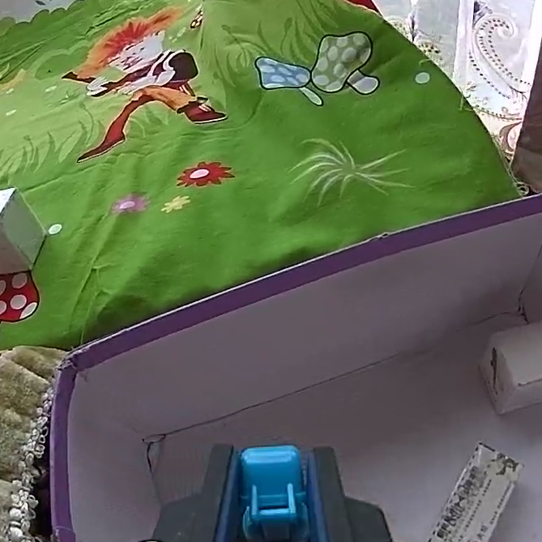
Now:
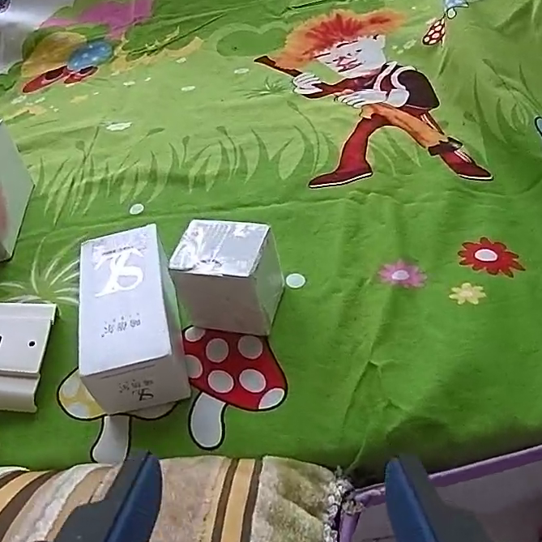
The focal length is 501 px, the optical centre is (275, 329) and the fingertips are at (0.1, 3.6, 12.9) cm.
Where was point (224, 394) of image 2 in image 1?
[0, 315]
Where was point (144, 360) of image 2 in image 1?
out of view
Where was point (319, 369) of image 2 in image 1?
[60, 282]
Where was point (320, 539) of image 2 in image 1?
[42, 390]
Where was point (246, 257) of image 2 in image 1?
out of view
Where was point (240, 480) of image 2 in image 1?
out of view
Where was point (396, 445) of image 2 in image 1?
[105, 321]
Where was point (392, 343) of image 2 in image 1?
[112, 253]
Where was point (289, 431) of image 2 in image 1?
[37, 329]
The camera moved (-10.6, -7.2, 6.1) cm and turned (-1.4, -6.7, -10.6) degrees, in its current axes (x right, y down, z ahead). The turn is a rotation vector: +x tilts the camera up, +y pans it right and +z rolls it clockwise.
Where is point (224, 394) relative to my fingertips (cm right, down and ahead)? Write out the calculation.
In image 1: (0, 315)
Lens distortion: too large to triangulate
Estimated depth ≈ 22.6 cm
Right of the camera = (x - centre x) · depth / focal length = (224 - 275) · 22.6 / 501 = -2.3 cm
Down from the camera = (y - centre y) · depth / focal length = (394 - 329) · 22.6 / 501 = 2.9 cm
From the fingertips = (right, down, depth) - fingertips = (-2.3, 2.9, 22.6) - (0.1, 3.6, 12.9) = (-2.4, -0.7, 9.7) cm
Between the fingers? no
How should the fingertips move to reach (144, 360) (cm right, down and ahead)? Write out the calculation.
In image 1: out of view, so can't triangulate
Estimated depth ≈ 19.8 cm
Right of the camera = (x - centre x) · depth / focal length = (144 - 275) · 19.8 / 501 = -5.2 cm
Down from the camera = (y - centre y) · depth / focal length = (360 - 329) · 19.8 / 501 = 1.2 cm
From the fingertips = (right, down, depth) - fingertips = (-5.2, 1.2, 19.8) - (0.1, 3.6, 12.9) = (-5.3, -2.4, 6.9) cm
Between the fingers? no
